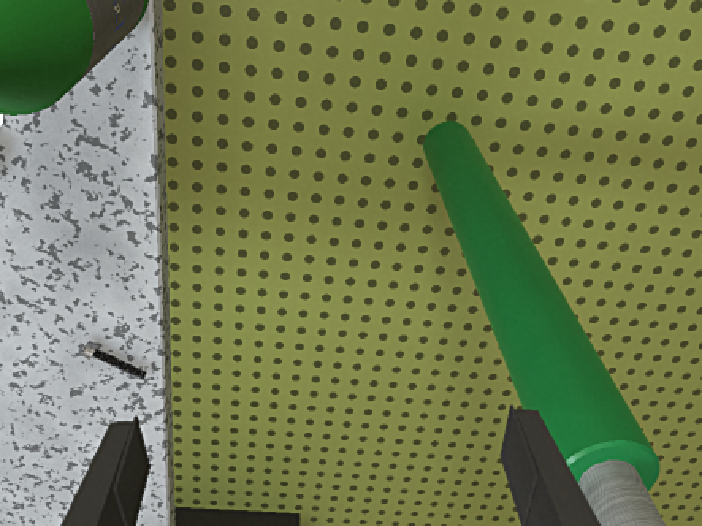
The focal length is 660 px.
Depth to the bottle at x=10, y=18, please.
~8.9 inches
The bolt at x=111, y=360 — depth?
~19.2 inches
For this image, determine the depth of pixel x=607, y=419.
~22.2 inches
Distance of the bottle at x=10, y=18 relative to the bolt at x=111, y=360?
~12.2 inches
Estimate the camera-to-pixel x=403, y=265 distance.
~54.3 inches
